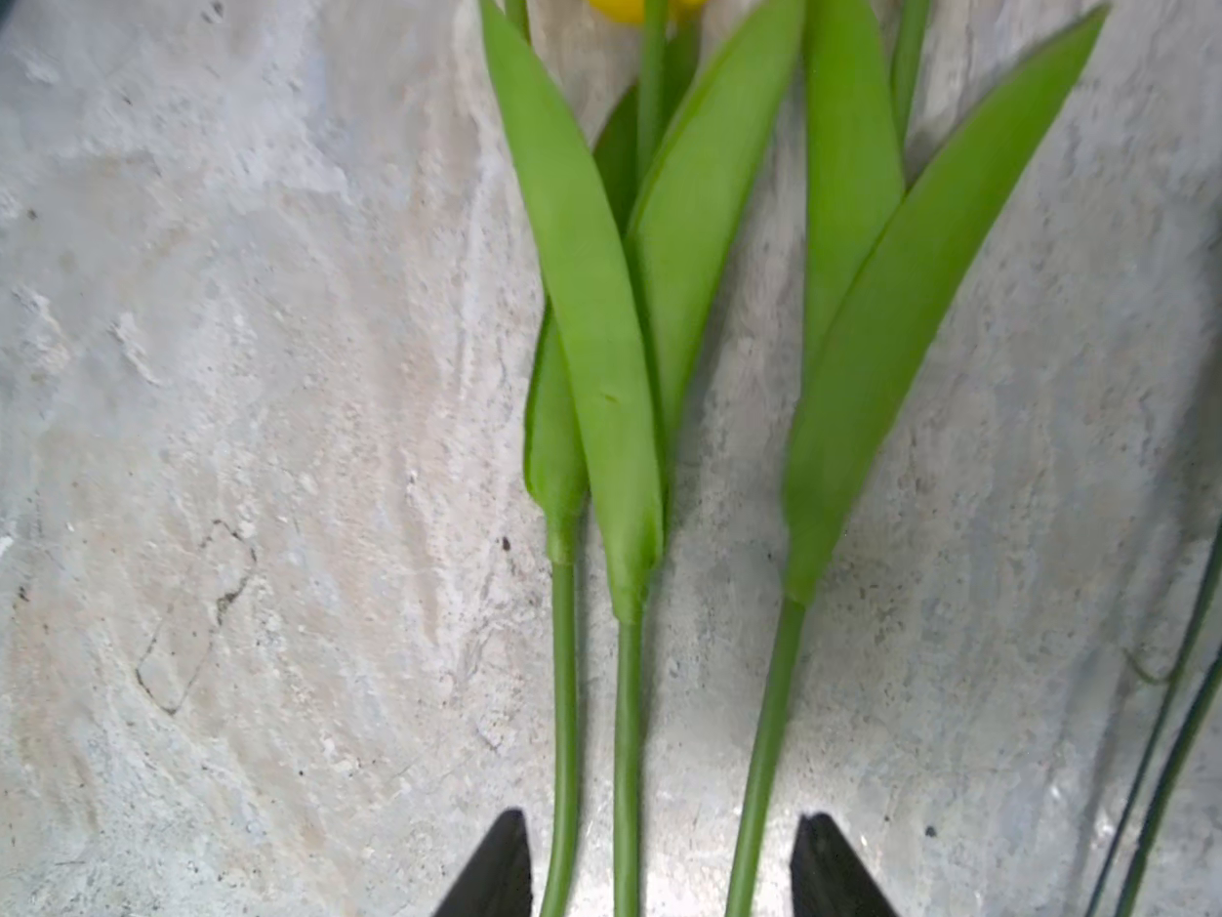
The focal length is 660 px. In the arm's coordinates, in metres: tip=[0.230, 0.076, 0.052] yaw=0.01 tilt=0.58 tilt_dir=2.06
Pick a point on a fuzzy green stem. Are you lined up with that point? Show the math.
Fuzzy green stem: pixel (776, 700)
Going straight down, the gripper lands at: (724, 736)
Error right in the image ≈ 0.011 m
Error up in the image ≈ 0.008 m
Image right, in the arm's axes = (cos(yaw), sin(yaw)) = (cos(0.01), sin(0.01)) = (1.000, 0.010)
Image up, in the arm's axes = (-sin(yaw), cos(yaw)) = (-0.010, 1.000)
Move = error right × image right + error up × image up = 0.011 × (1.000, 0.010) + 0.008 × (-0.010, 1.000) = (0.011, 0.008) m
New position = tip + move = (0.230, 0.076) + (0.011, 0.008) = (0.241, 0.084) m
Distance to move = √(0.011² + 0.008²) = 0.014 m
Lined up (within 0.02 m)? 0.014 < 0.02, so yes
